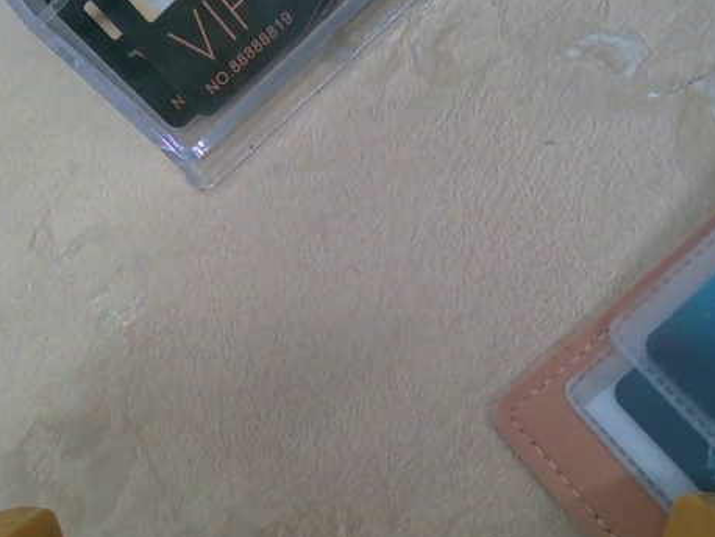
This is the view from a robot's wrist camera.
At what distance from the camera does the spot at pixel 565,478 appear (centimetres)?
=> 10.2cm
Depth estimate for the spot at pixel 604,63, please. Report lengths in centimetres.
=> 12.3cm
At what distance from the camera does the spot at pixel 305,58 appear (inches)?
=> 5.7in
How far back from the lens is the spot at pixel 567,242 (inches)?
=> 4.5in
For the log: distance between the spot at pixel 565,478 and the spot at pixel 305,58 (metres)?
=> 0.107m
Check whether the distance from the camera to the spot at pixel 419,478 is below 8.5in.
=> Yep
